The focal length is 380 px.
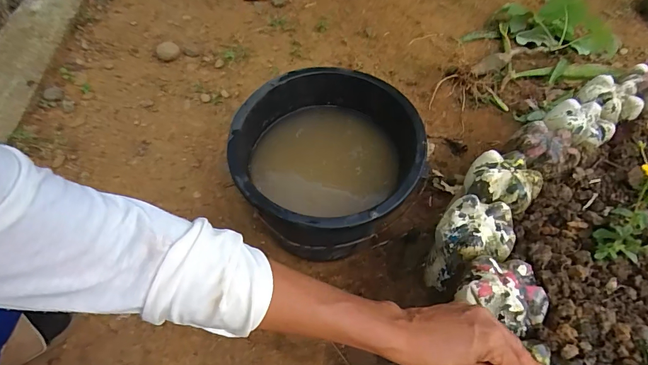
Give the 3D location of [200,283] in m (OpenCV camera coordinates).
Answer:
(-0.090, 0.074, 0.278)

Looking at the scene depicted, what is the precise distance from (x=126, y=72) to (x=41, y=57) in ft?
0.597

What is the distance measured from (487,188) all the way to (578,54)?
2.610ft

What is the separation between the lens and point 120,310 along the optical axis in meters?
0.273

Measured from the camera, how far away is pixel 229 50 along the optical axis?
3.245 ft

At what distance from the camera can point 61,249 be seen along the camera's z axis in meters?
0.232

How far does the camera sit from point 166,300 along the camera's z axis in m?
0.277

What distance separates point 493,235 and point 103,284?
0.411m

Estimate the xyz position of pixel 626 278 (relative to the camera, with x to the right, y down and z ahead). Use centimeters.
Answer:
(34.9, 11.1, 44.0)

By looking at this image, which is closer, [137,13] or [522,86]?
[522,86]

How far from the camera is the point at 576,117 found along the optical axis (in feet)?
1.932

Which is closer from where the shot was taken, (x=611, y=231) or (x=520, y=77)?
(x=611, y=231)

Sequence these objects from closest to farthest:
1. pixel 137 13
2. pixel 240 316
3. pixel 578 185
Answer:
pixel 240 316 < pixel 578 185 < pixel 137 13

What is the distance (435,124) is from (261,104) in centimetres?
45.0

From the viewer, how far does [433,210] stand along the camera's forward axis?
2.277 feet

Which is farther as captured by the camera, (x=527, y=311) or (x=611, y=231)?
(x=611, y=231)

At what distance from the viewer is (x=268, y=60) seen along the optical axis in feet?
3.198

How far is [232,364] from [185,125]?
1.660 ft

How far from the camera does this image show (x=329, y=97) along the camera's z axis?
631 mm

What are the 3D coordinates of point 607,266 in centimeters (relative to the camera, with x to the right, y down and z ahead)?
(33.3, 9.9, 44.8)

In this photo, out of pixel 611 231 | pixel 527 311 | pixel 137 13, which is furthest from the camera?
pixel 137 13

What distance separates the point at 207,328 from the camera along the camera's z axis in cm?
31.3

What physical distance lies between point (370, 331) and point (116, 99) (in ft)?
2.671
